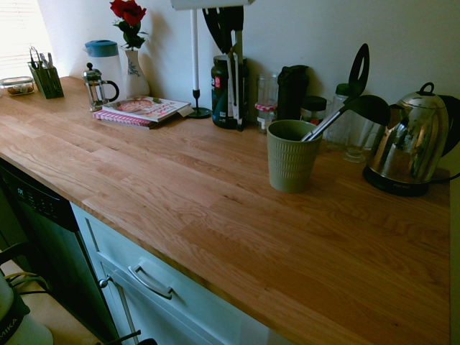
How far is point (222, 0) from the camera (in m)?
0.541
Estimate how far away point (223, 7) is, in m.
0.562
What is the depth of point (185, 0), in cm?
58.2
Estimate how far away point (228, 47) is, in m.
0.635
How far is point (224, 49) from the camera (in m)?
0.627
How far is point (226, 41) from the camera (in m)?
0.615
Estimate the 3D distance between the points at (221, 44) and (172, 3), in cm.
13.2
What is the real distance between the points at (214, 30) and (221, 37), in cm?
1.9
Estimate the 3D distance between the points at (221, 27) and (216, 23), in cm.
1.2
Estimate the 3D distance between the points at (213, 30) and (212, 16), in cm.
2.8
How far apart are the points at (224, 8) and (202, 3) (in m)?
0.047
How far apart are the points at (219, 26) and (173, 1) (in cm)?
11.3
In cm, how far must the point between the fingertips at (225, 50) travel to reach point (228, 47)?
1.3
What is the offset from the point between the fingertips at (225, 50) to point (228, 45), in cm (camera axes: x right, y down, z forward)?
0.8, -0.7, -1.0
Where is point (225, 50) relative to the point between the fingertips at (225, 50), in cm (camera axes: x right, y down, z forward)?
0.0, 0.6, -1.4
